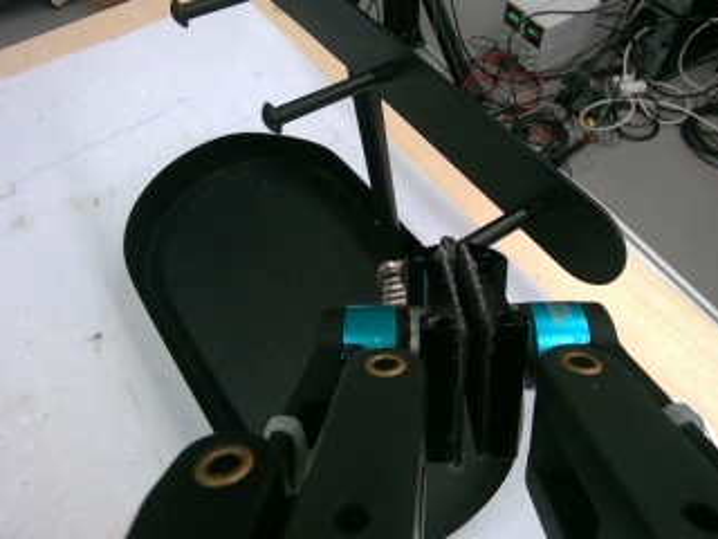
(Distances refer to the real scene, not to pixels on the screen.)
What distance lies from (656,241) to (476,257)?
112.3 centimetres

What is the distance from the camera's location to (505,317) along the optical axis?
80 mm

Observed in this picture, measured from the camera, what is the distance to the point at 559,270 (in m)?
0.31

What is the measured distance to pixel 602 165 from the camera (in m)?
1.13

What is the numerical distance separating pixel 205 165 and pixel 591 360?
34.1 cm

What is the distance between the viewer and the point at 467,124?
0.13 meters

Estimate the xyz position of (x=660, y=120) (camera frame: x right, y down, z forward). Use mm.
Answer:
(762, -377, 1162)

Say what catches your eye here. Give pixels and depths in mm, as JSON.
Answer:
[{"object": "tray", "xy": [218, 248], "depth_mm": 340}]

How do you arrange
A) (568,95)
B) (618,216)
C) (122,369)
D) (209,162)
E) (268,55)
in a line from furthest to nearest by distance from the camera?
(568,95) > (618,216) > (268,55) > (209,162) > (122,369)

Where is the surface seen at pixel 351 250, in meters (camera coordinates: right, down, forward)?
(-0.004, -0.013, 0.329)

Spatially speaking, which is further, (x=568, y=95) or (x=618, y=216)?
(x=568, y=95)

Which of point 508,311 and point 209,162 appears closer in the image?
point 508,311

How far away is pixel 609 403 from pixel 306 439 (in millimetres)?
42

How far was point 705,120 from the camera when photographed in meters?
1.13

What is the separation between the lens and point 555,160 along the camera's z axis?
1140 mm

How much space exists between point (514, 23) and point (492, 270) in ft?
4.45

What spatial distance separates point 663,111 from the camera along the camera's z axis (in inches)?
46.32

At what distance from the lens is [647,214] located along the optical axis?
1.06m
